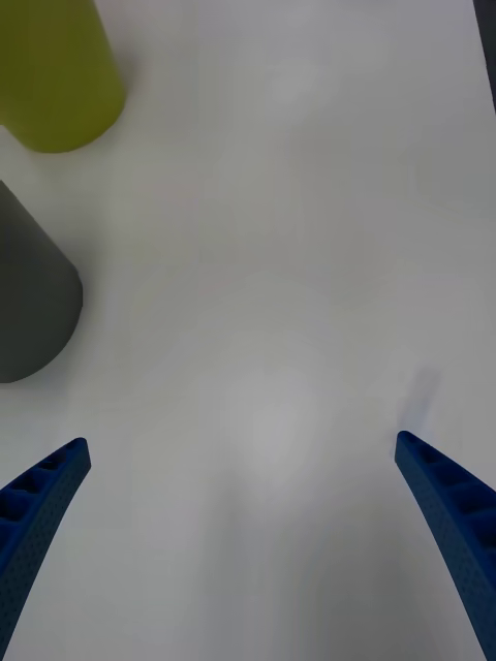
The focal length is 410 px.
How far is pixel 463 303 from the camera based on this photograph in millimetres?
363

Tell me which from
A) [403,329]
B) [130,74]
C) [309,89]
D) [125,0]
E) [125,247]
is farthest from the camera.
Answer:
[125,0]

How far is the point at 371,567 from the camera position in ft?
1.00

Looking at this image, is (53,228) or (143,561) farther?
(53,228)

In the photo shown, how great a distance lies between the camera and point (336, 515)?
31.9 cm

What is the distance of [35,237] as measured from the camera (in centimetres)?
33.4

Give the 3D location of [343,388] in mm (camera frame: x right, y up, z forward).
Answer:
(84, -49, 352)

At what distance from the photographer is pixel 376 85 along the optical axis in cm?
46.2

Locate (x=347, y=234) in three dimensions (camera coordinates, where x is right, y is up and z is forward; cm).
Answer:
(10.0, 9.7, 40.1)

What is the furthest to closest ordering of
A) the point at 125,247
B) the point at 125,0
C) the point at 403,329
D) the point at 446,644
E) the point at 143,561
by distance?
the point at 125,0
the point at 125,247
the point at 403,329
the point at 143,561
the point at 446,644

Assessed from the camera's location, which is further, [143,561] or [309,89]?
[309,89]

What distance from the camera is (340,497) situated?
323 millimetres

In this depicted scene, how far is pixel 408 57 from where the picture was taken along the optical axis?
47.1cm

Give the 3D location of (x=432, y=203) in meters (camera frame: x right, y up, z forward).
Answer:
(0.185, 0.128, 0.401)

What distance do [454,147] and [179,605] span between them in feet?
1.64

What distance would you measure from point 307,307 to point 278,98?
0.27m

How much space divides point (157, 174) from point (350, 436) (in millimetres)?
350

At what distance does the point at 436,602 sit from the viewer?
0.29 metres

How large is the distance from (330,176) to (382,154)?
0.200 ft

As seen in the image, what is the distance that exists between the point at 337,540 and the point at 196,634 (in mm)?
128

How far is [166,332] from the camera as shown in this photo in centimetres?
39.3

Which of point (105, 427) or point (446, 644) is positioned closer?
point (446, 644)

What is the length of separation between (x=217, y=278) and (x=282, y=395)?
13.4 centimetres
